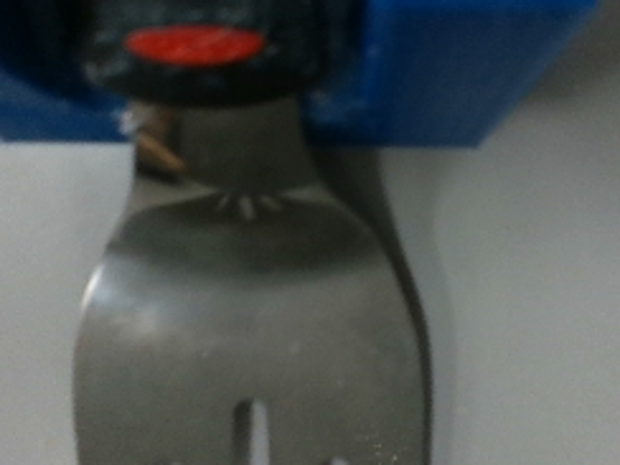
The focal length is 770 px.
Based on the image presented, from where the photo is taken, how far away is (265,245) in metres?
0.08

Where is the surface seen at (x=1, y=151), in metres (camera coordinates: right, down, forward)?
(-0.037, -0.010, 0.095)

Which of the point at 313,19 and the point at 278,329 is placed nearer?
the point at 313,19

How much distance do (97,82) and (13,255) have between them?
0.149ft

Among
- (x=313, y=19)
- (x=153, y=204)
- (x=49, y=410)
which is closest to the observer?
(x=313, y=19)

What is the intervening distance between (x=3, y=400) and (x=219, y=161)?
5.1 centimetres

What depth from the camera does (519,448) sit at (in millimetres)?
101

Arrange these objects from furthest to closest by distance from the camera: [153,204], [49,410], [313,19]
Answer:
[49,410] > [153,204] > [313,19]

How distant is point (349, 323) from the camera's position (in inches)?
3.56

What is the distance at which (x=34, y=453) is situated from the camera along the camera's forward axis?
0.10 metres

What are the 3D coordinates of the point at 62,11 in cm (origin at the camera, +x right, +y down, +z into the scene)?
(-1.8, -1.6, 5.8)

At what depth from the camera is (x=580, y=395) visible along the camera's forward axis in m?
0.10

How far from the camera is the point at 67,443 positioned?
0.10 metres

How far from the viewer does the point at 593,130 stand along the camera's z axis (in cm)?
9.1

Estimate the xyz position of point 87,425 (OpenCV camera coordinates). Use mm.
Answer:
(-26, 22, 94)

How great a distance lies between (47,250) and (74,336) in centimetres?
1.1

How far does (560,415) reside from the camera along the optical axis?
99 millimetres

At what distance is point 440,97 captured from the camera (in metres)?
0.06

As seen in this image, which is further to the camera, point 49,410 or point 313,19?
point 49,410

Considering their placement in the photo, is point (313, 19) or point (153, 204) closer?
point (313, 19)

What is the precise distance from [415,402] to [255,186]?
0.04m
